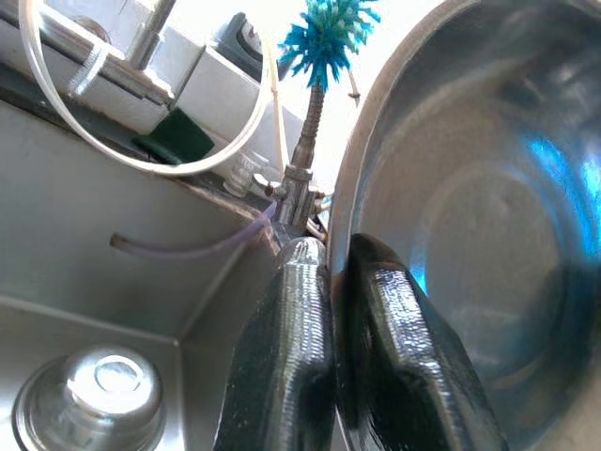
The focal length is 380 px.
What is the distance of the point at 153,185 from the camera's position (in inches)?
16.38

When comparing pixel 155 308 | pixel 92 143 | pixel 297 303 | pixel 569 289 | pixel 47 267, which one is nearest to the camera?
pixel 297 303

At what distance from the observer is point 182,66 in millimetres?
400

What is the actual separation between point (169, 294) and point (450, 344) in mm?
473

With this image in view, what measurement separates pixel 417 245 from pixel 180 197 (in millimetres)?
356

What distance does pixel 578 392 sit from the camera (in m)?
0.153

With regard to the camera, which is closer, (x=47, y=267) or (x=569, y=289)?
(x=569, y=289)

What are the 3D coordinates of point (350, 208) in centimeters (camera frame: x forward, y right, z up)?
(8.0, 1.0, 0.3)

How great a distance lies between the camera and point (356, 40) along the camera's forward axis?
0.934ft

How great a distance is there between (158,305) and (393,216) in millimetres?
439

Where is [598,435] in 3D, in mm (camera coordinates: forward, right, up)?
(142, 113, -81)

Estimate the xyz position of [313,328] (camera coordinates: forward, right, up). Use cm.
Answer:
(6.1, 0.1, -1.7)

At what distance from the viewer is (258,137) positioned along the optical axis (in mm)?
478

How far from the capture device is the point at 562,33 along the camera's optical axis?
0.131 metres

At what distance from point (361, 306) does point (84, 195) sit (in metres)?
0.412

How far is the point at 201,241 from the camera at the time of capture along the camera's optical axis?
463mm

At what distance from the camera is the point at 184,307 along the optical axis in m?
0.501

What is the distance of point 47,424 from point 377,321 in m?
0.411

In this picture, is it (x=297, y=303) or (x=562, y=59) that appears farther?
(x=562, y=59)

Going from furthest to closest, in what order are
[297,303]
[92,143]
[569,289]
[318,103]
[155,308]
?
[155,308] → [92,143] → [318,103] → [569,289] → [297,303]

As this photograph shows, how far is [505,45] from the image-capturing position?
0.423 ft

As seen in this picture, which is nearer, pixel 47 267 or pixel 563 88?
pixel 563 88

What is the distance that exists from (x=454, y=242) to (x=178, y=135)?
382 millimetres
